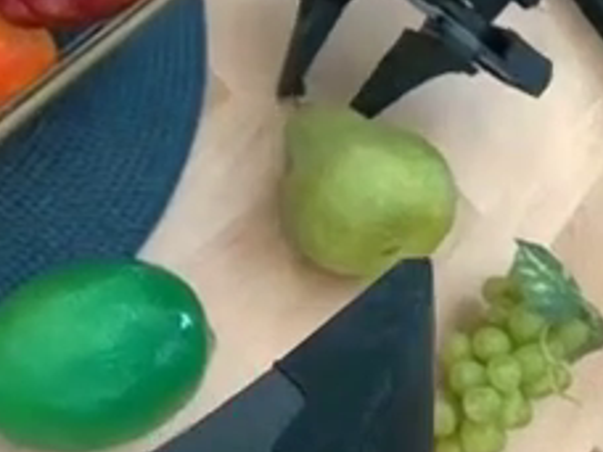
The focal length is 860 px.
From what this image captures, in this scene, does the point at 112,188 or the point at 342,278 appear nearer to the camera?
the point at 112,188

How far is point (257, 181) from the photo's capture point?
1.397 ft

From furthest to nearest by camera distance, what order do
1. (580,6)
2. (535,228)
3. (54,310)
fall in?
(580,6)
(535,228)
(54,310)

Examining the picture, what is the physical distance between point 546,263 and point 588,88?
20.8 centimetres

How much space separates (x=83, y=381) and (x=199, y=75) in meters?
0.173

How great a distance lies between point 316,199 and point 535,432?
0.636 ft

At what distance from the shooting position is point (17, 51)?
0.333 meters

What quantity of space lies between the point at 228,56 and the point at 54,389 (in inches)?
7.77

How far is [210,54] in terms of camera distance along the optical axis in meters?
0.432

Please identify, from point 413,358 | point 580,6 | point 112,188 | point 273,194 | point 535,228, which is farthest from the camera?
point 580,6

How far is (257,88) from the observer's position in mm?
441

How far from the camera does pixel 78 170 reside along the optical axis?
382 mm

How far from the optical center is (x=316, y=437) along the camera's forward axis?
65 millimetres

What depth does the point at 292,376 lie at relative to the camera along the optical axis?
0.076 metres

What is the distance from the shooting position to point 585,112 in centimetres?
56.4

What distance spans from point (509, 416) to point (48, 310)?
0.212m

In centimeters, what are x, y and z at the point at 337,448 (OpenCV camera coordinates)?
(0.3, 1.6, 6.3)

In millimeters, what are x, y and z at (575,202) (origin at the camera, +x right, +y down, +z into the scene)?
(176, -15, 534)

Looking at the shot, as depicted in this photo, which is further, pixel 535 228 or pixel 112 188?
pixel 535 228

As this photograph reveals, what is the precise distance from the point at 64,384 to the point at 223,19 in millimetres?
212

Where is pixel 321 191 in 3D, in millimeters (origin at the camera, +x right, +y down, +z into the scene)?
(10, -15, 381)

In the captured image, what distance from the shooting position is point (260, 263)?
1.361 feet

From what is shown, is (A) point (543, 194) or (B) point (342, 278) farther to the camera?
(A) point (543, 194)
